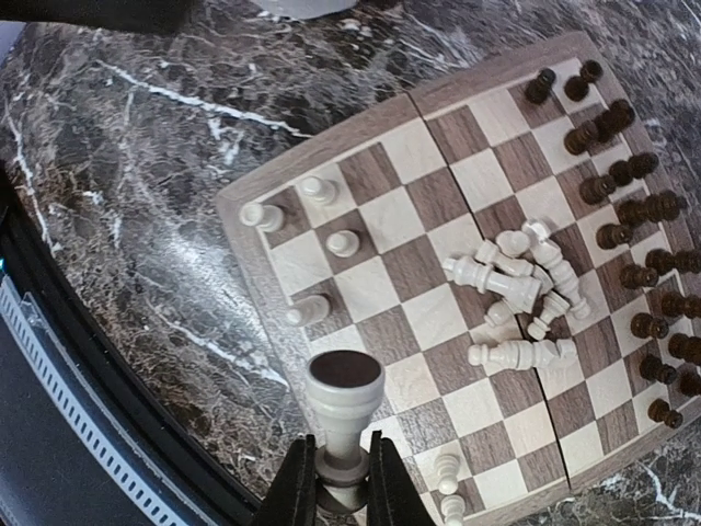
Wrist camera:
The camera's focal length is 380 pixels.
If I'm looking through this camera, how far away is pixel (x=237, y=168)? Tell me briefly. The camera is 26.2 cm from pixel (x=237, y=168).
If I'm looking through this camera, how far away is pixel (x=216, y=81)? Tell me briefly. The camera is 26.7 cm from pixel (x=216, y=81).
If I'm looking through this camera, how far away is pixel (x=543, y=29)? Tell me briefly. The camera is 21.7 cm from pixel (x=543, y=29).
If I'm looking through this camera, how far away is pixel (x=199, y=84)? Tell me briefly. The camera is 27.0 cm from pixel (x=199, y=84).
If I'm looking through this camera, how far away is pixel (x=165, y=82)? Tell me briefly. The camera is 27.8 cm from pixel (x=165, y=82).
